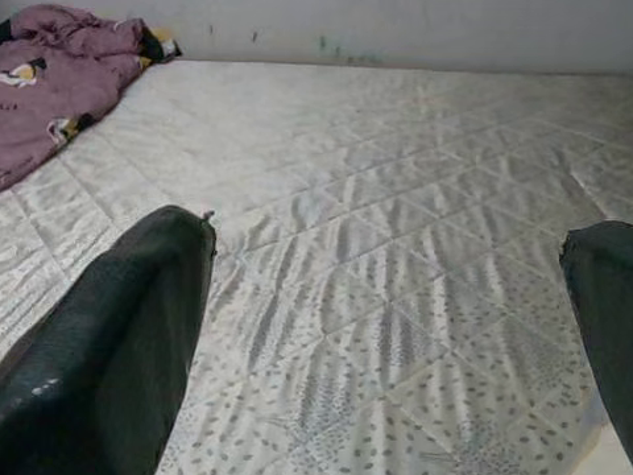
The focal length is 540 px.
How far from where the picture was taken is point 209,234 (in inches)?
3.91

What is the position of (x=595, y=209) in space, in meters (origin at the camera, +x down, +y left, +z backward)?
(-0.043, -0.431, -0.799)

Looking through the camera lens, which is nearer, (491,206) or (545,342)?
(545,342)

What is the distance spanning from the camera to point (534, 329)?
23.56 inches

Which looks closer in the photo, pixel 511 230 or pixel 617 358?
pixel 617 358

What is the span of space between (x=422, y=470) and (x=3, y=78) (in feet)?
3.98

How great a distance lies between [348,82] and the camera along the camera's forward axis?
1277 millimetres

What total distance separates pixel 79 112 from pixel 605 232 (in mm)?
1151

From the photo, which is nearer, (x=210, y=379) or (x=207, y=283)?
(x=207, y=283)

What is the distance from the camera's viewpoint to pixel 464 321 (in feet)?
2.00

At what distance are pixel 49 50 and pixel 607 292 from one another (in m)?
1.51

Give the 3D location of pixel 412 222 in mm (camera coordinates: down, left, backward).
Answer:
(-22, -141, -779)

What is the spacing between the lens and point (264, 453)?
486 millimetres

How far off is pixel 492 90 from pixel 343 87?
351 millimetres

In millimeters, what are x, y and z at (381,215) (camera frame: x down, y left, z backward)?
(-32, -98, -794)

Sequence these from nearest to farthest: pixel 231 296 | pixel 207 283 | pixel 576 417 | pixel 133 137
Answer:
pixel 207 283 < pixel 576 417 < pixel 231 296 < pixel 133 137

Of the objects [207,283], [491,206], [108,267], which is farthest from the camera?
[491,206]

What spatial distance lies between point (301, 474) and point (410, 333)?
0.661 feet

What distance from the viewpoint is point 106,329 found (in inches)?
2.51

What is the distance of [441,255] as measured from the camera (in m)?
0.71

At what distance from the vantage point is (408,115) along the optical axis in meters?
1.11

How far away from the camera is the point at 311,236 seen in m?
0.76

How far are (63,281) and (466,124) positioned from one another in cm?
77.7
